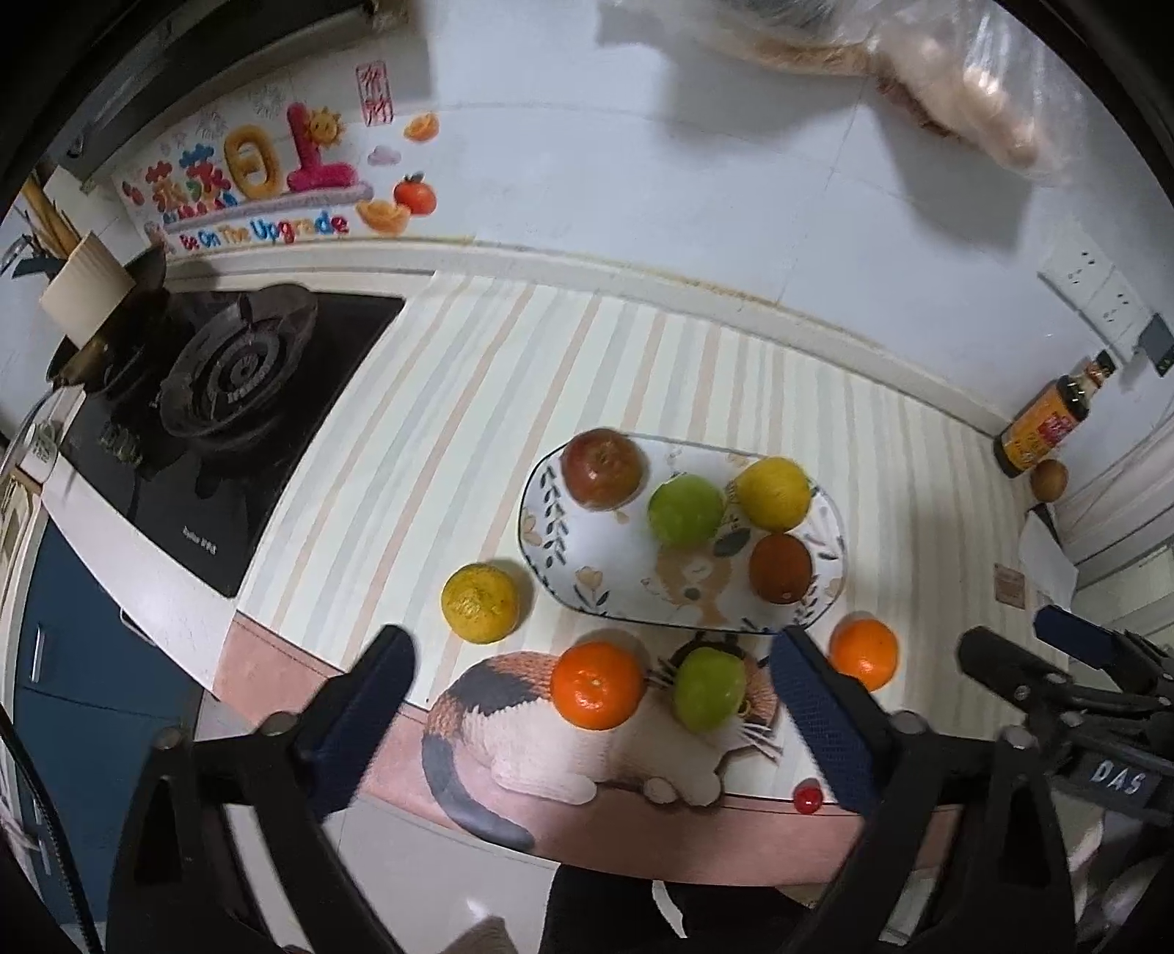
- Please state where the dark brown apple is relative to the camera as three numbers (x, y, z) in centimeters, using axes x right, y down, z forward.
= (0.8, -2.7, 33.0)
